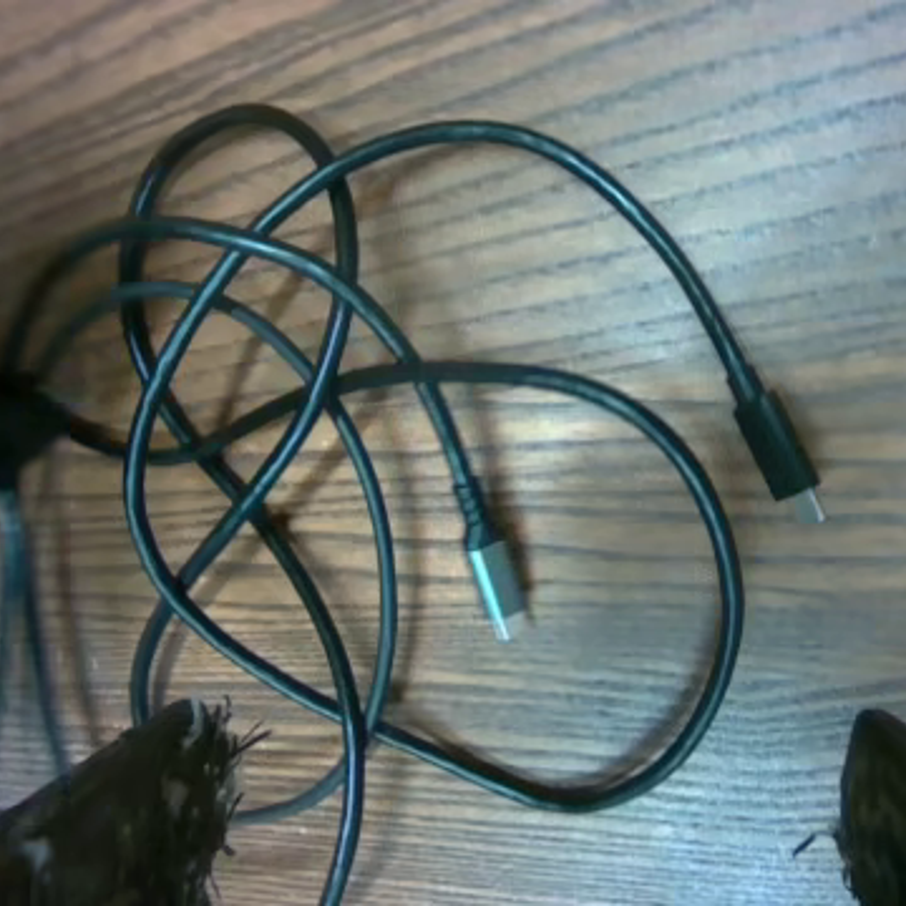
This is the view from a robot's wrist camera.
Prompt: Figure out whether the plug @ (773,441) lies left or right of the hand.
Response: Easy: right.

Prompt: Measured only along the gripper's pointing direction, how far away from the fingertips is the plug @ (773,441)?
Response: 91 mm or so.

